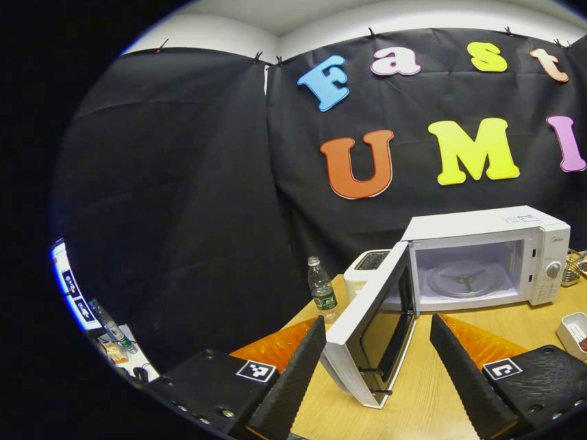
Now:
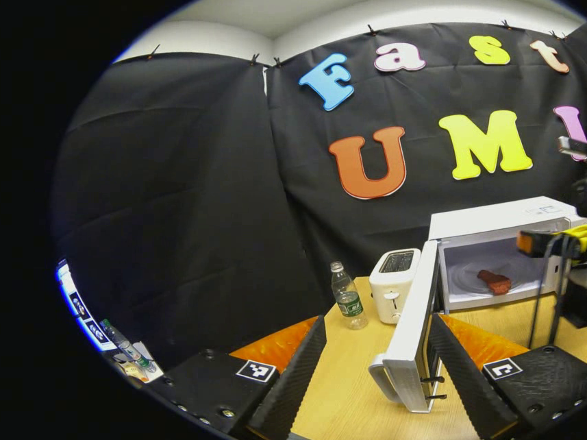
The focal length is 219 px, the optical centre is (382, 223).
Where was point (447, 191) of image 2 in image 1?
[432, 196]
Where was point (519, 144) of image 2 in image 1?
[507, 152]
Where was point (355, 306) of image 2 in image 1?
[328, 299]
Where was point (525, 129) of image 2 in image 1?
[514, 138]
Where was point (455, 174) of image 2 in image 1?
[440, 179]
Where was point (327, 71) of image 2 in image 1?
[325, 72]
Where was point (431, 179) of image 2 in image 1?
[417, 183]
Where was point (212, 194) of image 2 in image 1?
[206, 187]
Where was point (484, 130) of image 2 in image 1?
[473, 137]
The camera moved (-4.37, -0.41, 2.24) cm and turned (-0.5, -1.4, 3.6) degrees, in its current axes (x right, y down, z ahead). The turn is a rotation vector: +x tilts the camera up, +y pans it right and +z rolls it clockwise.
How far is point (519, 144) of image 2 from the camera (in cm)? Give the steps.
In image 1: (507, 152)
Lens distortion: too large to triangulate
Depth ~ 68.5 cm
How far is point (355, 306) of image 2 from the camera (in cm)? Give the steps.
In image 1: (328, 299)
Lens distortion: too large to triangulate
Depth ~ 48.4 cm
